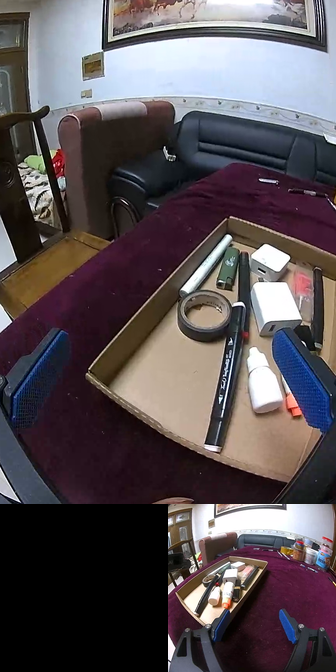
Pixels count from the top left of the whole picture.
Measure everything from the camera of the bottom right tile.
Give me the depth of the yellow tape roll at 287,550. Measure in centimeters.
51.0 centimeters
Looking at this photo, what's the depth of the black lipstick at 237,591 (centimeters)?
19.7 centimeters
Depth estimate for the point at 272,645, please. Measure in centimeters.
11.3 centimeters
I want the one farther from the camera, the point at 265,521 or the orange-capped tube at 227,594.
The point at 265,521
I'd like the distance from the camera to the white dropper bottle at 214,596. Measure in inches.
6.9 inches
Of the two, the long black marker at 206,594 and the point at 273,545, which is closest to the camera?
The long black marker at 206,594
